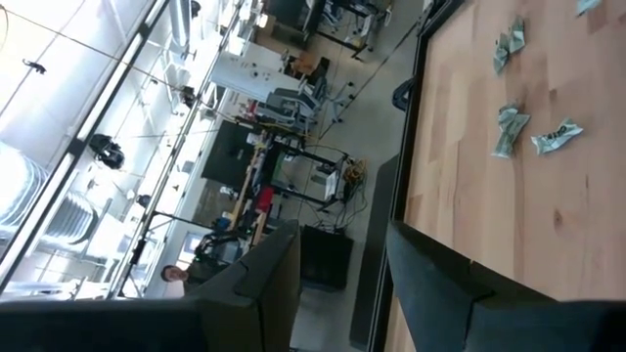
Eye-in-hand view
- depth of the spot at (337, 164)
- 357.3 centimetres.
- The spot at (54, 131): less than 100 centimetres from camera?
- No.
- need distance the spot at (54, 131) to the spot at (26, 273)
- 140.3 centimetres.
